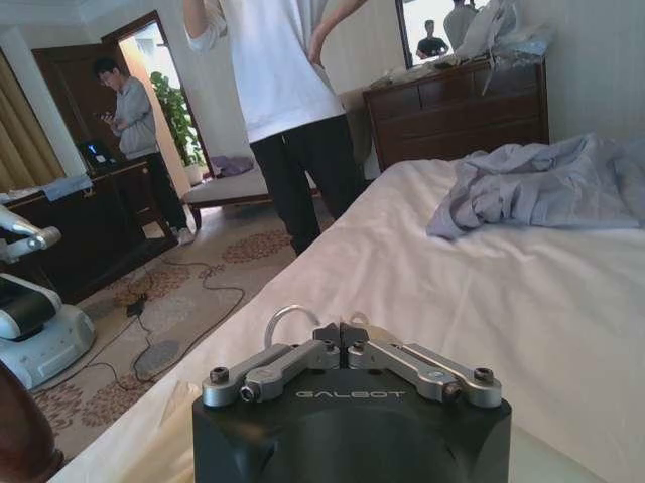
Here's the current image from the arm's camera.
Check whether the width of the shirt at x=137, y=143 is under 0.54 metres.
a. No b. Yes
b
Actual length of the shirt at x=137, y=143, please.
a. 0.42 metres b. 0.94 metres c. 0.63 metres d. 0.28 metres
c
